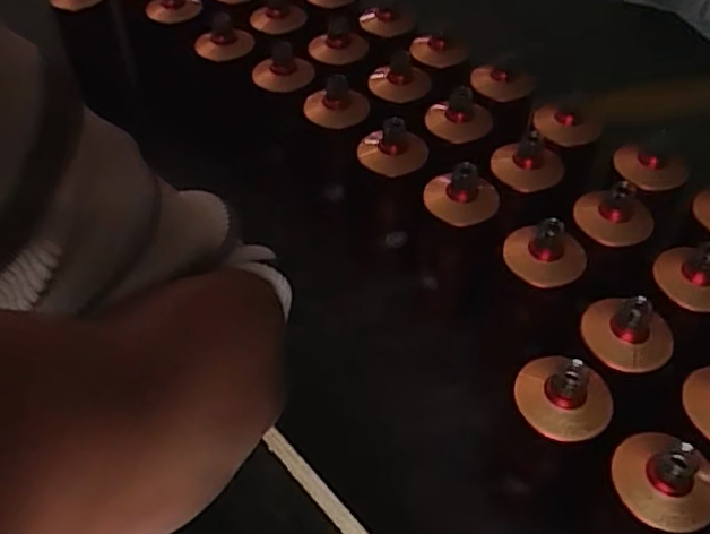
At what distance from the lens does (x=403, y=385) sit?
81.8 centimetres

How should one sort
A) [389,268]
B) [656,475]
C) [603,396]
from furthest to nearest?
[389,268], [603,396], [656,475]

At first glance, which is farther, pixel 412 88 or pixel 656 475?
pixel 412 88

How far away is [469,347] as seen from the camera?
798 mm

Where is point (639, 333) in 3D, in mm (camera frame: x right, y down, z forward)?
(247, 57, 612)

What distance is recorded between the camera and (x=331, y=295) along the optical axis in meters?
0.885

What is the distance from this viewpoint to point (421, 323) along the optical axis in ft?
2.726

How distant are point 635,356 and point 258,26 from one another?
697 mm

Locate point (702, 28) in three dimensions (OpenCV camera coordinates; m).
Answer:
(0.862, -0.590, 1.750)

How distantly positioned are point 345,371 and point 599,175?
0.364 meters

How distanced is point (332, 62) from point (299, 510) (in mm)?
606

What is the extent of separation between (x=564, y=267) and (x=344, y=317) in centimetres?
29.3

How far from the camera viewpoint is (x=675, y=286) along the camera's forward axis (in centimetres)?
67.5

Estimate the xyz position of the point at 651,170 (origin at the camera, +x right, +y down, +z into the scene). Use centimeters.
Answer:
(32.3, -10.5, 76.9)

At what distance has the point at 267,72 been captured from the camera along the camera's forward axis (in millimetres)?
912

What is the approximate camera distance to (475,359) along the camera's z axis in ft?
2.598

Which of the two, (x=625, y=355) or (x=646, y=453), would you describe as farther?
(x=625, y=355)

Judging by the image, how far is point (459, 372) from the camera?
795mm

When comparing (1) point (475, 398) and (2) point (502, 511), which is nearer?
(2) point (502, 511)

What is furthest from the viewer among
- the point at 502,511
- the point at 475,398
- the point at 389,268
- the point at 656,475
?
the point at 389,268

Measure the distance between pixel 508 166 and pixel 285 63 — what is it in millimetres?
334

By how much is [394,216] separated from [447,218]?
11.4cm

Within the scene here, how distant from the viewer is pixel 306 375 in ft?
2.817
